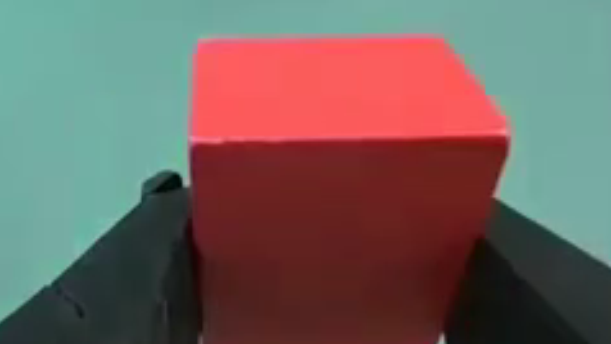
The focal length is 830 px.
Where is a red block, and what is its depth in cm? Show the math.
Position in the image: (350, 127)
Opposite edges: (193, 232), (481, 232)
Size in the image = 481 - 193 = 288 px
Real size ≈ 3.1 cm
Distance from the camera = focal length · real size / size in the image = 830 · 3.1 / 288 = 8.9 cm
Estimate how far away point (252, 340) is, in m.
0.101
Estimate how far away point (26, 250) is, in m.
0.301
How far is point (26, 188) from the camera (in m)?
0.306
